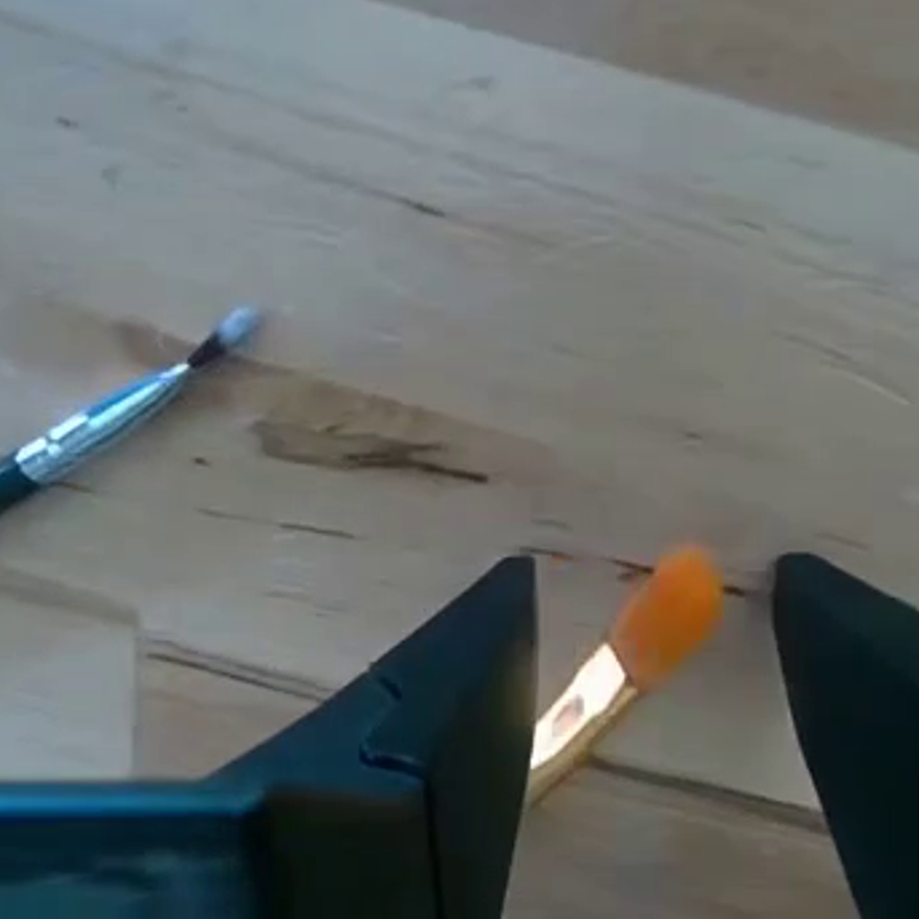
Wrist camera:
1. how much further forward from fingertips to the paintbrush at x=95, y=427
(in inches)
0.5 inches
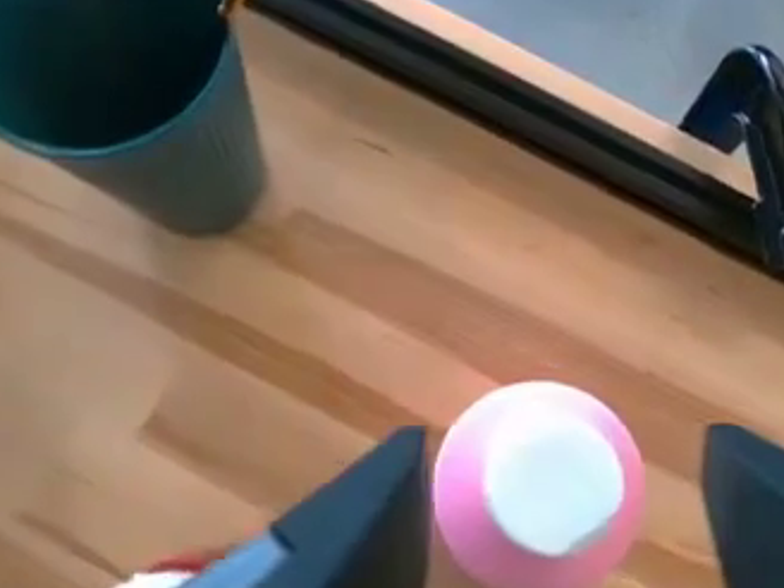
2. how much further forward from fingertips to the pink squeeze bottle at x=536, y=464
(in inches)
1.5 inches
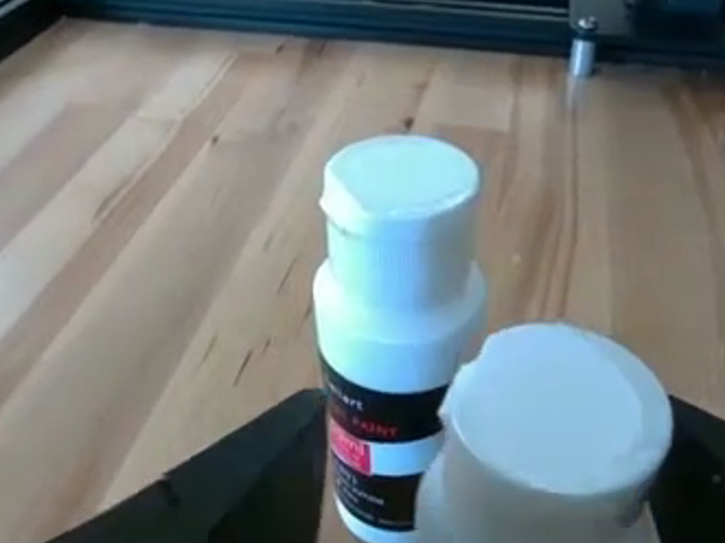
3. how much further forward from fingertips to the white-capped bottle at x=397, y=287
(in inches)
0.8 inches
